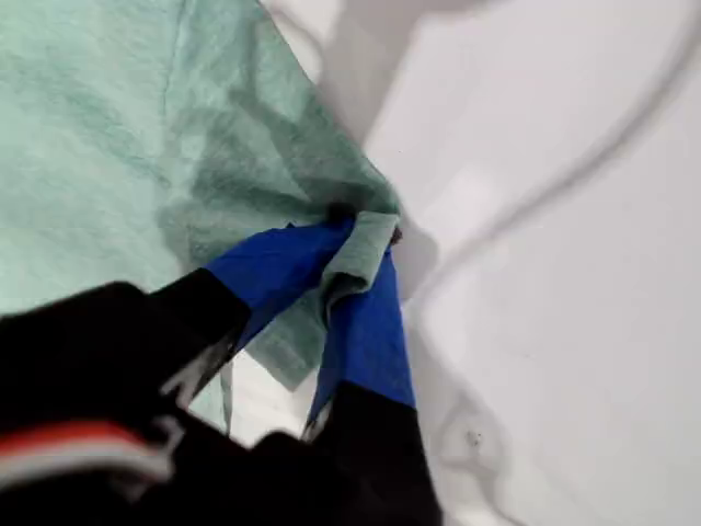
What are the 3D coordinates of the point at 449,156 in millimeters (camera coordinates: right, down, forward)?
(31, -32, 161)

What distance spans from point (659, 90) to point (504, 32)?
41mm

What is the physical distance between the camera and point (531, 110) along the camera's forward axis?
147mm

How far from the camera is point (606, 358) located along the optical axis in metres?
0.171

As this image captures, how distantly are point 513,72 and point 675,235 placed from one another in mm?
63

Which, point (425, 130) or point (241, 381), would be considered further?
point (241, 381)

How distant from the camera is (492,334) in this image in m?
0.182

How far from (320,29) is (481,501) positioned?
0.184m

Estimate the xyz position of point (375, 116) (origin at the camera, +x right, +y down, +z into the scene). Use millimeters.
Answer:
(9, -44, 163)

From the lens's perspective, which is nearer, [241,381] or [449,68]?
[449,68]

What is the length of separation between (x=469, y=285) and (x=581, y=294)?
0.110 feet

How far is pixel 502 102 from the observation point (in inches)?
5.85

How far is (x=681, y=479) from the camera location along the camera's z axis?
0.180 metres

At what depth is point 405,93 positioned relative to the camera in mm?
157

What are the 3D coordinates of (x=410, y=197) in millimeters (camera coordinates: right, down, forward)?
(20, -21, 171)

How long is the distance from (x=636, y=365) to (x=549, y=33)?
0.337 ft

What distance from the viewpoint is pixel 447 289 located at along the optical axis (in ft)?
0.591

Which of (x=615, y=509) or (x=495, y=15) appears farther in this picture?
(x=615, y=509)

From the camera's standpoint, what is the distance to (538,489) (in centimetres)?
20.3

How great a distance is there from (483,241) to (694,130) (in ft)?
0.201

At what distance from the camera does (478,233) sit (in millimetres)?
168
